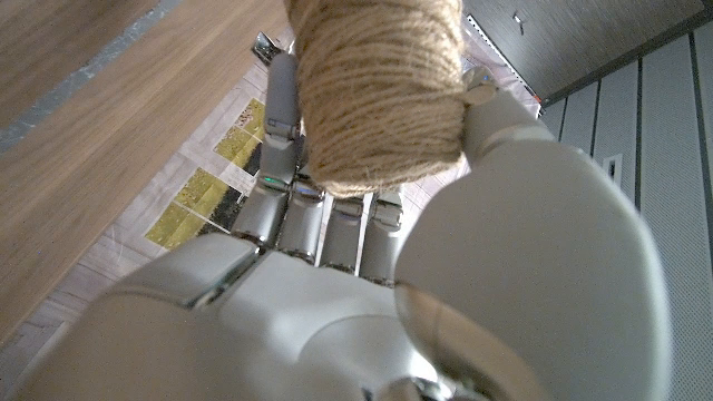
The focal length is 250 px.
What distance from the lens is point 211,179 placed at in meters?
0.507

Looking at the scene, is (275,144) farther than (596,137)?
No

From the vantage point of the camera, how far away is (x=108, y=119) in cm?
30.5

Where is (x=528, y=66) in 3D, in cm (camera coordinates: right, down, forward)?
(133.0, -105.1, 196.6)

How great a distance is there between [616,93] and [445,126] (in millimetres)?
2320

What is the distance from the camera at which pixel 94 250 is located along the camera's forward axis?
0.420 m

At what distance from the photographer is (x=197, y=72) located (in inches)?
16.16

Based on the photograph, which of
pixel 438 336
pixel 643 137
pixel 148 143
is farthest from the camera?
pixel 643 137

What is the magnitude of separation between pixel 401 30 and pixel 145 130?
45.8 centimetres

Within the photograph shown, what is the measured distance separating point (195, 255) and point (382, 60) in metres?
0.076

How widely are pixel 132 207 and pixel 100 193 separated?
0.096 meters

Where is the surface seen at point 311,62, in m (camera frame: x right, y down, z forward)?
(-0.017, -0.046, 0.084)

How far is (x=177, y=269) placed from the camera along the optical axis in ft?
0.205

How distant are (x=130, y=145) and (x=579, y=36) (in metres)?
2.503

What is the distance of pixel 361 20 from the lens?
75mm

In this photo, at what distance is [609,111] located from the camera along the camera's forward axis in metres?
1.555

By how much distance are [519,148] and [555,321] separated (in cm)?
3.8

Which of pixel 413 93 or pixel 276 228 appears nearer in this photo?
pixel 413 93

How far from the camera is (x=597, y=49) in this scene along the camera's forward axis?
5.649ft

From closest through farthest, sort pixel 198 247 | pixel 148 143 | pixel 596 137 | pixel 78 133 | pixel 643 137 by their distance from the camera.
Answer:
pixel 198 247 → pixel 78 133 → pixel 148 143 → pixel 643 137 → pixel 596 137

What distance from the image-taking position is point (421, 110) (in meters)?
0.078

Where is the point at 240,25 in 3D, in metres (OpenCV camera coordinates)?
(-0.218, -0.307, 0.445)
